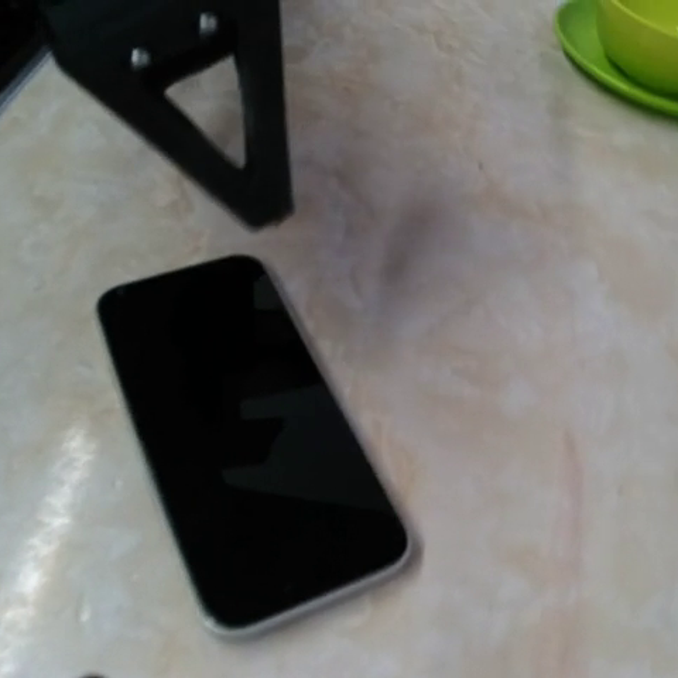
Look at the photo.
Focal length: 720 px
Input: Pick the farther one: the green bowl @ (x=675, y=45) or the slim grey-edged phone @ (x=284, y=519). Reply in plain English.
Output: I'd go with the green bowl.
Input: The slim grey-edged phone @ (x=284, y=519) from the green bowl @ (x=675, y=45), distance? Reply in plain English.
Output: I get 347 mm.
Input: Does the slim grey-edged phone @ (x=284, y=519) fit in 40 mm of space side to side? Write 1 for yes and 0 for no.
Output: 0
